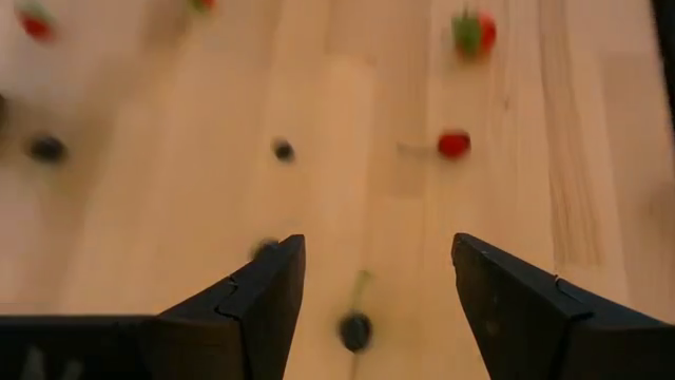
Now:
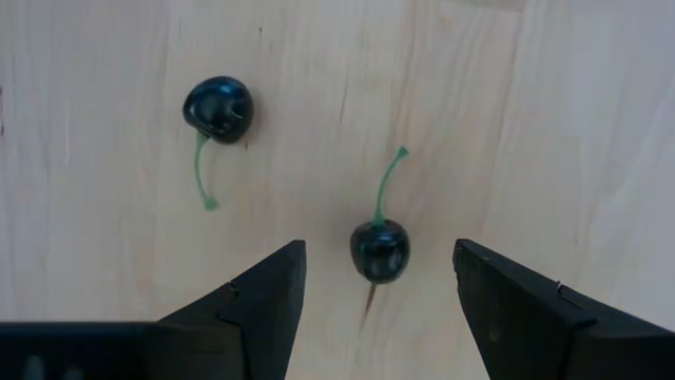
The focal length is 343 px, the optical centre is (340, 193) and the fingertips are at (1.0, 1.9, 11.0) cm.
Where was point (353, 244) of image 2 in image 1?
[339, 327]
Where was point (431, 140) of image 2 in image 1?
[382, 266]
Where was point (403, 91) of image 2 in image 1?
[365, 240]
